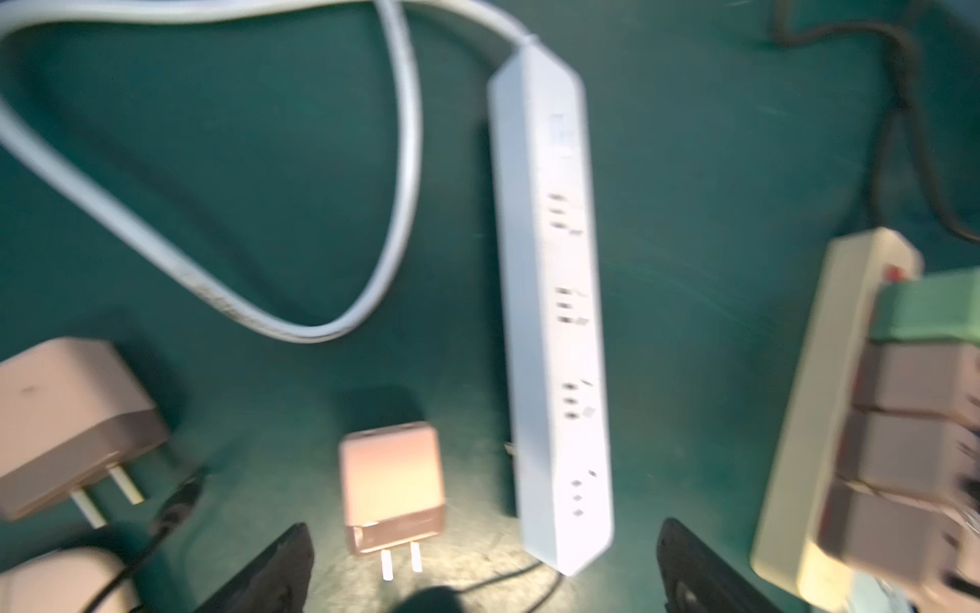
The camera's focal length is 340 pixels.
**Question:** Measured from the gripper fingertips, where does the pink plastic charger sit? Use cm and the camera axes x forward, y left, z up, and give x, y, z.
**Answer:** (4.8, 3.9, -1.2)

